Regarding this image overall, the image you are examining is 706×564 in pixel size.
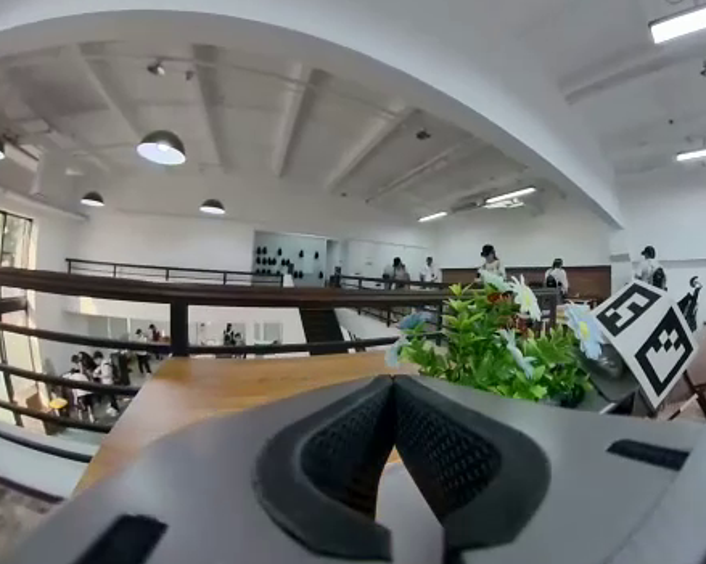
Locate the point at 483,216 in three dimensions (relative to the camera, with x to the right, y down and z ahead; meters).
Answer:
(3.373, -1.706, 5.580)

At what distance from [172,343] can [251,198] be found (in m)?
5.918

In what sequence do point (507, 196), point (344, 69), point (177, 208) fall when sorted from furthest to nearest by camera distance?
point (177, 208) → point (507, 196) → point (344, 69)

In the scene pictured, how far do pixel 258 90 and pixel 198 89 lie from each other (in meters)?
0.895

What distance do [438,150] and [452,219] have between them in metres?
2.496

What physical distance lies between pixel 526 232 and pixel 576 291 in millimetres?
1820

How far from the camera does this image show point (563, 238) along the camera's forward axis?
4095 millimetres

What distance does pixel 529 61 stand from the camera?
1539 millimetres

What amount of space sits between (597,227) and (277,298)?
601.5 centimetres

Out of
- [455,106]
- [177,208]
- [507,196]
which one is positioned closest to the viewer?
[455,106]

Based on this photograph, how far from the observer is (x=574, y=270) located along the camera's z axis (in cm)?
389.6

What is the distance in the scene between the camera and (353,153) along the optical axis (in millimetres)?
4816

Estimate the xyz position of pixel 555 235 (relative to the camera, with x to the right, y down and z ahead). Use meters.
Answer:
(4.524, -0.987, 4.242)

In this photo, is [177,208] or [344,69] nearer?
[344,69]

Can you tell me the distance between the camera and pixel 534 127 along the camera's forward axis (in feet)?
4.823

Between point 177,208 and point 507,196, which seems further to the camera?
point 177,208

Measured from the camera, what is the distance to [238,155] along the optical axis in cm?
500.6

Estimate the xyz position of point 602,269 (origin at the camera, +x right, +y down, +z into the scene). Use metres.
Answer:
(4.967, -0.145, 3.369)

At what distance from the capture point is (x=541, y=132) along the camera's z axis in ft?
4.963

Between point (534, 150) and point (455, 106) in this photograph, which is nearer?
point (455, 106)

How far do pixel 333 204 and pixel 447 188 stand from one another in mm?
3109

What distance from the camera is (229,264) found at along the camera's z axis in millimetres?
6191

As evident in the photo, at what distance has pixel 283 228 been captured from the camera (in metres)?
6.194
